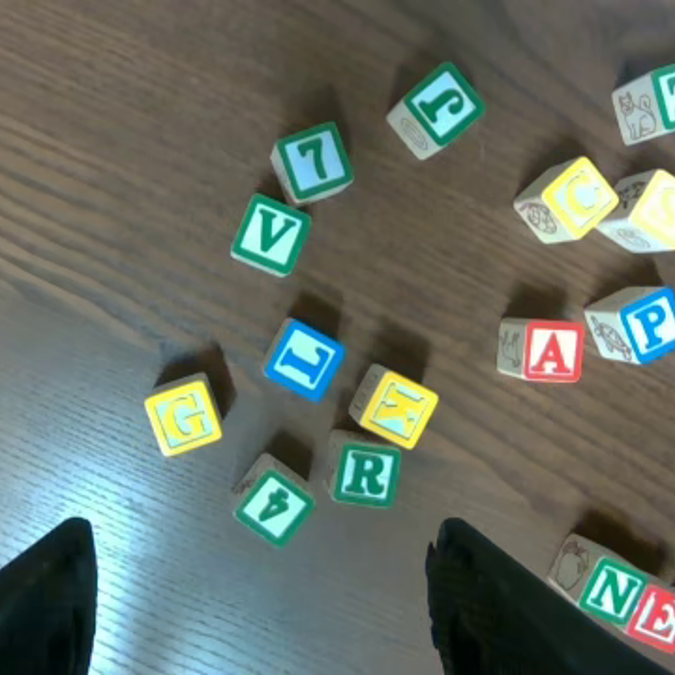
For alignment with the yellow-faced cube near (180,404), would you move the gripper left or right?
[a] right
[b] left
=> [b] left
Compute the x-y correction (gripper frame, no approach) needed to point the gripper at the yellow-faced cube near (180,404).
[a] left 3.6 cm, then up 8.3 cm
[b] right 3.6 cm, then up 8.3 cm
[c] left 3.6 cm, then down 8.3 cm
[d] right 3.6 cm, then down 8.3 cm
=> [c] left 3.6 cm, then down 8.3 cm
